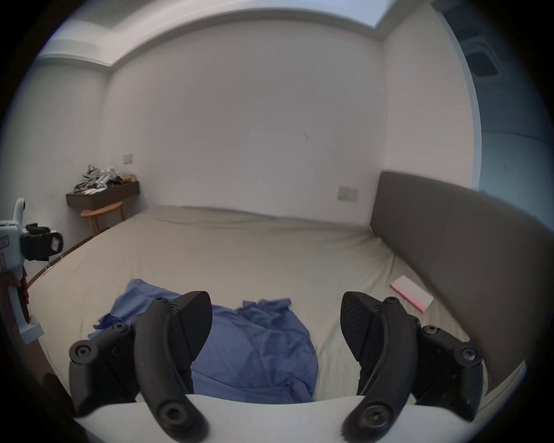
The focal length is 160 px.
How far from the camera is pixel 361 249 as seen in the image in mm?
909

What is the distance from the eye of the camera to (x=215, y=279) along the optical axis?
580 millimetres

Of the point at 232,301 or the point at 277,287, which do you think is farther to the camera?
the point at 277,287

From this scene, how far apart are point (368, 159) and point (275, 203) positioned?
2.777 feet

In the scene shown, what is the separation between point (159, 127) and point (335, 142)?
61.33 inches

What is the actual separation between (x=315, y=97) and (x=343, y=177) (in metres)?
0.677

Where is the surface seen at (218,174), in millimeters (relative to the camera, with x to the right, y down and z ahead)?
(-476, -381, 1242)

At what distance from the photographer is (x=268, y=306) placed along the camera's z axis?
1.527 feet

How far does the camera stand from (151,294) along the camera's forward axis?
42.7cm

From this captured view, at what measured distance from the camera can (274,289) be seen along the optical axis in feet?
1.876

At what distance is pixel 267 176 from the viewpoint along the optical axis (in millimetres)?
1232

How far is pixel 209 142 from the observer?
3.770ft

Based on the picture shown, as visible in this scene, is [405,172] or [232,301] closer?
[232,301]

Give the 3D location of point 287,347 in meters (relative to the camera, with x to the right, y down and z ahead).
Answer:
(0.026, 0.328, 0.345)

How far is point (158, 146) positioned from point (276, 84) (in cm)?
117.0

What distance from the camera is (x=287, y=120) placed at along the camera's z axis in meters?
1.075

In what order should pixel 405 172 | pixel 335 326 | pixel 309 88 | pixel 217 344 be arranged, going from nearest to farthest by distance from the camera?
pixel 217 344 → pixel 335 326 → pixel 405 172 → pixel 309 88

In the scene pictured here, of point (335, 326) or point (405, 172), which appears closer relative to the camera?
point (335, 326)

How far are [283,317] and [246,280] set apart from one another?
22.4cm

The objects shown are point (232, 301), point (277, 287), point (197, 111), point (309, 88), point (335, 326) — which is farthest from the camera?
point (197, 111)

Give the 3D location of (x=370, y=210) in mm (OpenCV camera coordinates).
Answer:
(817, -97, 1277)

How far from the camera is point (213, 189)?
1284 mm

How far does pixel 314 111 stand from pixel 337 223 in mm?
915
